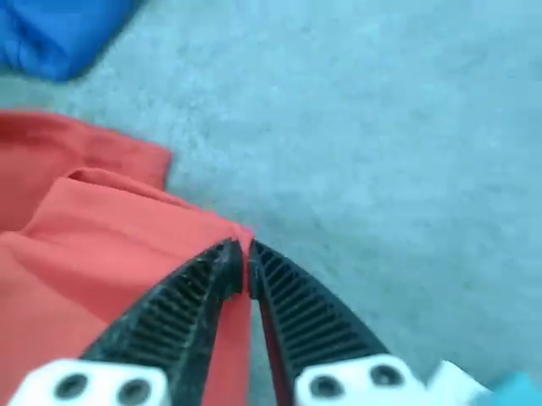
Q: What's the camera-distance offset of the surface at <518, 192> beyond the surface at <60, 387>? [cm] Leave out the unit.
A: 18.4
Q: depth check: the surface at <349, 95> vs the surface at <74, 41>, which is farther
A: surface at <349, 95>
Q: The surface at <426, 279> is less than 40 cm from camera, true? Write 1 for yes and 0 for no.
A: 1
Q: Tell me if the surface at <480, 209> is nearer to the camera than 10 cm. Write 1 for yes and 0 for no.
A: 0
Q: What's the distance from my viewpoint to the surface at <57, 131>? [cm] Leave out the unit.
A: 20.6
